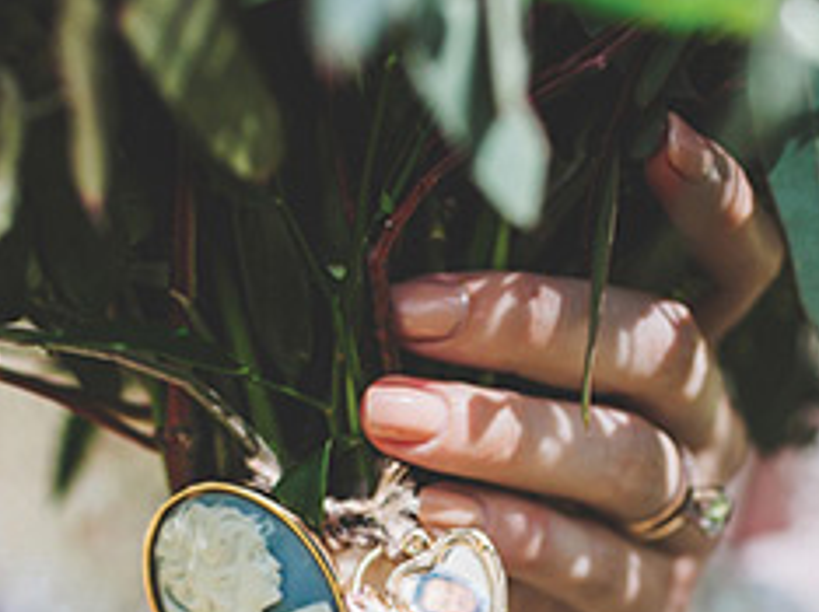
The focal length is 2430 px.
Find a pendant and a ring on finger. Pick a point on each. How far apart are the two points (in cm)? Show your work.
Pendant: at (250, 606), depth ≈ 40.9 cm
Ring on finger: at (687, 515), depth ≈ 46.7 cm
Gap across the image ≈ 8.3 cm
Depth gap = 46.7 − 40.9 = 5.8 cm
Straight-line distance = √(gap across the image² + depth gap²) = √(8.3² + 5.8²) = 10.1 cm
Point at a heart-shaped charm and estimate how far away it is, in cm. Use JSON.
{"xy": [453, 592], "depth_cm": 40.2}
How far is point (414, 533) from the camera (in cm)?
40.5
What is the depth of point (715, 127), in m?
0.42
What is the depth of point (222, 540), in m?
0.41
